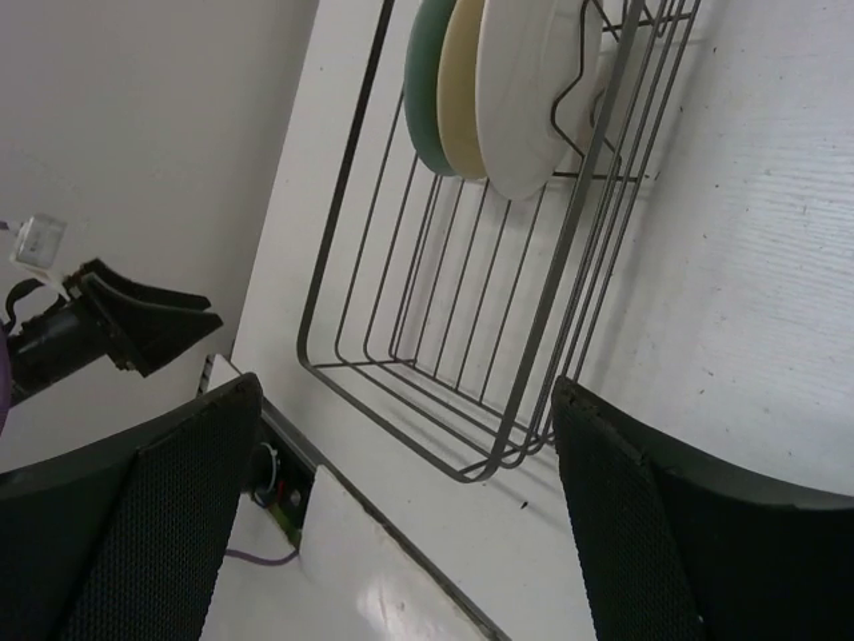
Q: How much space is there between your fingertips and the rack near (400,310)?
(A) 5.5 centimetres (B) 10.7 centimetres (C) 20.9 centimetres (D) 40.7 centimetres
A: (D)
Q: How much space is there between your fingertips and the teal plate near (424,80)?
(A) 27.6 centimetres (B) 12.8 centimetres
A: (A)
